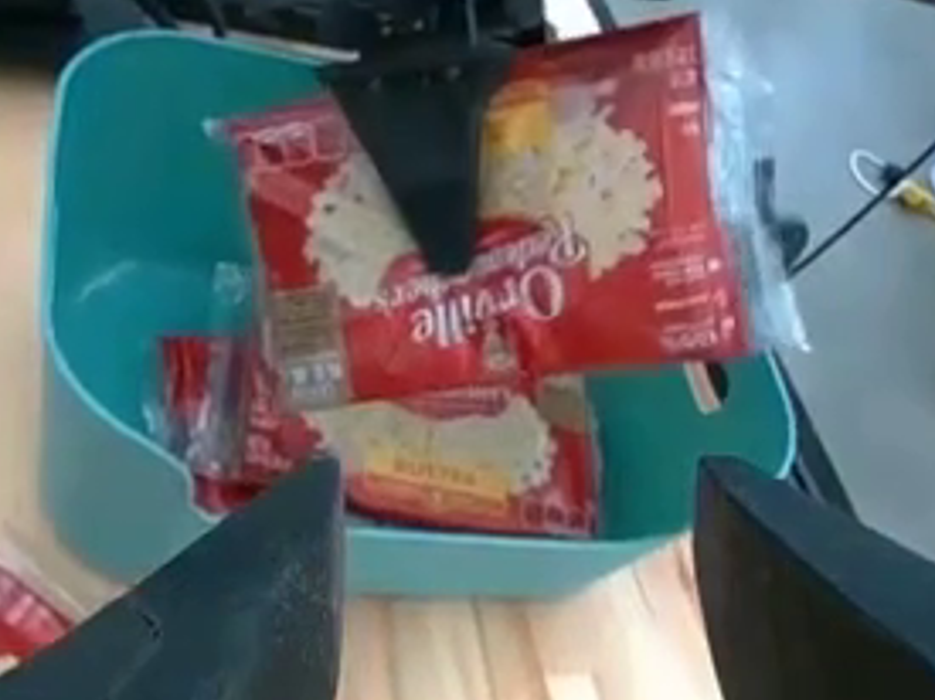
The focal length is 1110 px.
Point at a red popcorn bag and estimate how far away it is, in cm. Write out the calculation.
Pixel: (627, 273)
Edges: (489, 107), (541, 377)
Apparent size = √((541 - 489)² + (377 - 107)²) = 275 px
Real size ≈ 8.7 cm
Distance = focal length × real size / apparent size = 1110 × 8.7 / 275 = 35.1 cm
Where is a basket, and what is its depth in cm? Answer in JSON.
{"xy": [144, 229], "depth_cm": 46.8}
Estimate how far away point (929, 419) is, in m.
2.066
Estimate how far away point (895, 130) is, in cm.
275.0
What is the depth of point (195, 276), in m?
0.491
